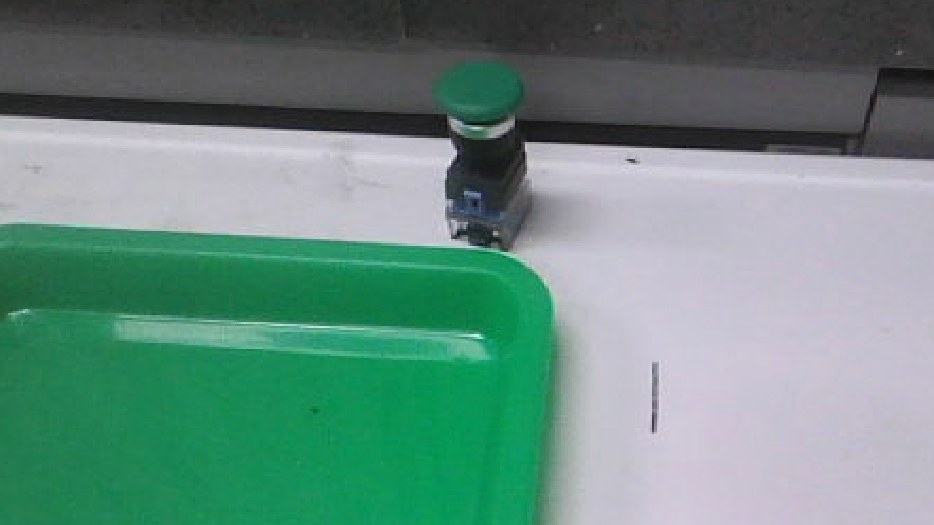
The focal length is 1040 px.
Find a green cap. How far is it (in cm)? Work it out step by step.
Location: (481, 89)
Edge pixels: (437, 91), (524, 91)
Size in the image = 524 - 437 = 87 px
True size ≈ 3.6 cm
Distance from the camera = focal length * true size / size in the image = 1040 * 3.6 / 87 = 43.0 cm
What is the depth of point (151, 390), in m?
0.424
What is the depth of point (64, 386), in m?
0.423
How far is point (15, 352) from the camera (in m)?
0.433
